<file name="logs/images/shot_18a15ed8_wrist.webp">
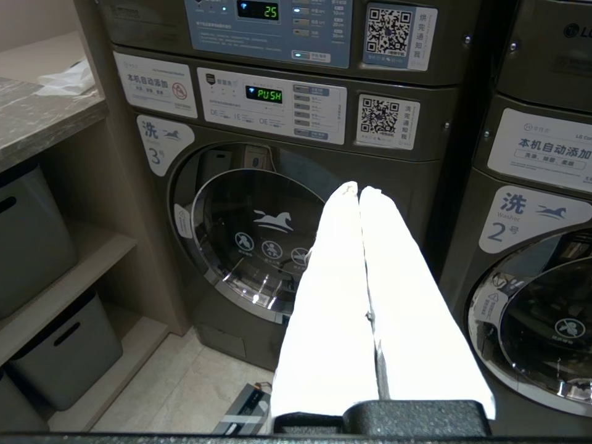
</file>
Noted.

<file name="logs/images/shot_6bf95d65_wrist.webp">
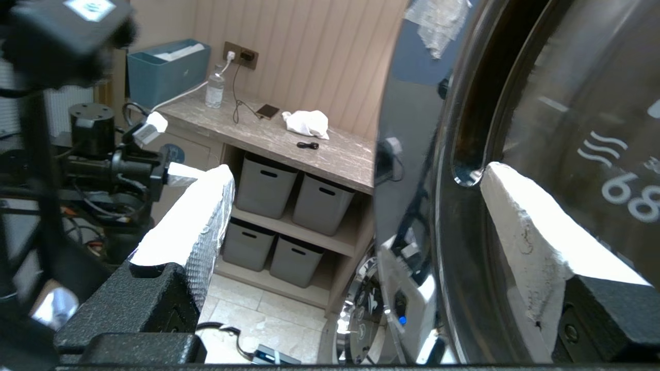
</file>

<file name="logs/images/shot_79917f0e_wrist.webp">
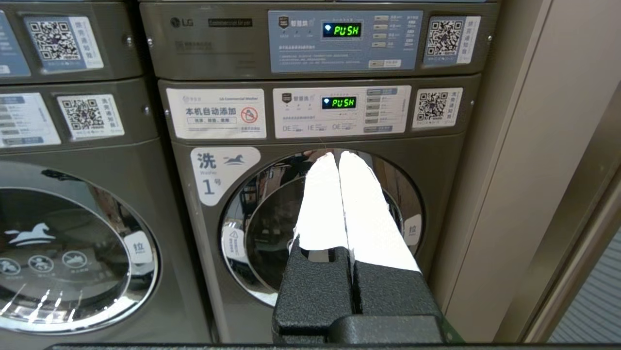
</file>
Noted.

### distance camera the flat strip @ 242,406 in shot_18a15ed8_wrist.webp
118.6cm.

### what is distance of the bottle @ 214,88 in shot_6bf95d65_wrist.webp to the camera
145.0cm.

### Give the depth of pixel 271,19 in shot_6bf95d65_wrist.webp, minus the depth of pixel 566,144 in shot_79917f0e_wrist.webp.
81.9cm.

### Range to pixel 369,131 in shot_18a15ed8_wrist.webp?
68.5cm.

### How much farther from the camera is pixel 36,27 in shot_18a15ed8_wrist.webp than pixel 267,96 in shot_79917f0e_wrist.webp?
64.0cm.

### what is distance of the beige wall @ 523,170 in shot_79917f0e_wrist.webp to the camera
75.9cm.

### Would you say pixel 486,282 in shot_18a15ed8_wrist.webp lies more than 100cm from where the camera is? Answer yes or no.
No.

